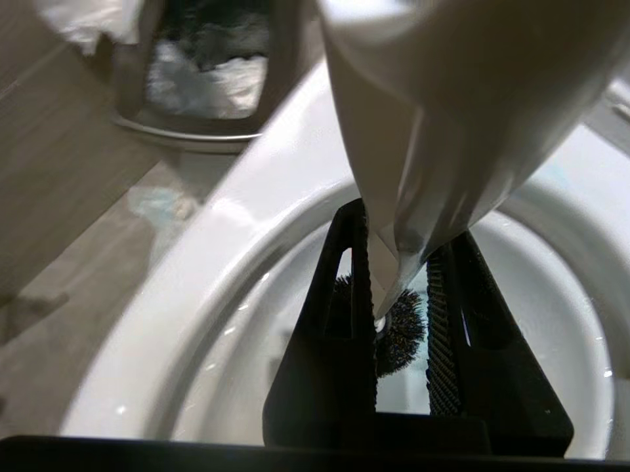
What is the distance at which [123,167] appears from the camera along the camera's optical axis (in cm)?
68.0

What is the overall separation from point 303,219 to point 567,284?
21.2 cm

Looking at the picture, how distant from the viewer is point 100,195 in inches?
27.14

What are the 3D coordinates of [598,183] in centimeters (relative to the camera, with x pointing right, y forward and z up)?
(18.5, 26.0, 3.4)

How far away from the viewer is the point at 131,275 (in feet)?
2.276

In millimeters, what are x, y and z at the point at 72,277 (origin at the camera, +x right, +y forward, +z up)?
(-378, 698, -65)

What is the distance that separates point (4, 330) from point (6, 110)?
0.365 m

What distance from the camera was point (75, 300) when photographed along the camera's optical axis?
0.689m

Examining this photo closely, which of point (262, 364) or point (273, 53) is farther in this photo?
point (273, 53)

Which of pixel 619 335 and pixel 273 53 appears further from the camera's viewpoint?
pixel 273 53

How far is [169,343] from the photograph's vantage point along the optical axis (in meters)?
0.256

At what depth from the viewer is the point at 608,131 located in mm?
256

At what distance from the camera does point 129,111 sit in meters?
0.426

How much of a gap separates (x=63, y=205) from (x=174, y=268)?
477 mm

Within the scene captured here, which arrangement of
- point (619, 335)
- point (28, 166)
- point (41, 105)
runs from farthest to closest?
point (28, 166) → point (41, 105) → point (619, 335)

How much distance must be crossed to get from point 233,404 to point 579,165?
1.003 feet

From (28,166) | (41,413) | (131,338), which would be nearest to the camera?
(131,338)

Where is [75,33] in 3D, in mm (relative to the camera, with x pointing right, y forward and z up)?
(-239, 447, 204)

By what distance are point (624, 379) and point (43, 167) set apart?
66.9 centimetres

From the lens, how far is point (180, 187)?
718 millimetres

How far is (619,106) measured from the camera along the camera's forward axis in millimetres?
239

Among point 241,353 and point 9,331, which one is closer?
point 241,353

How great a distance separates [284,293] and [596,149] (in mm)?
250
